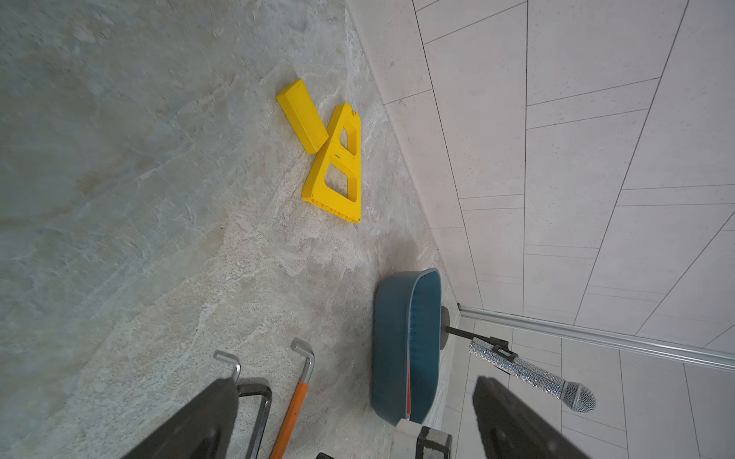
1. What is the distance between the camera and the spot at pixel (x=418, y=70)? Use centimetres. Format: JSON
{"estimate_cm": 37.9}
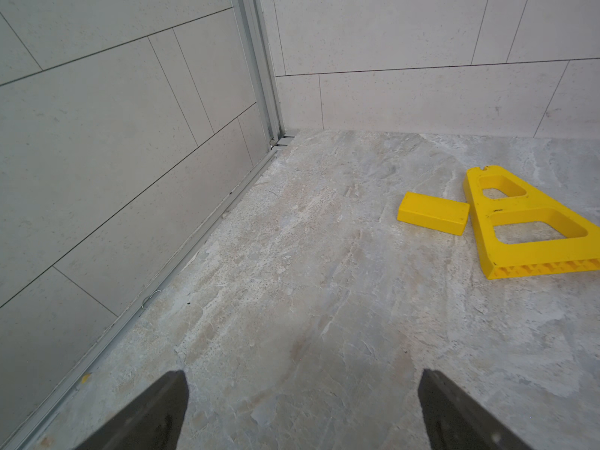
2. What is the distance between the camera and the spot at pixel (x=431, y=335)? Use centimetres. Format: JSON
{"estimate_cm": 17.3}
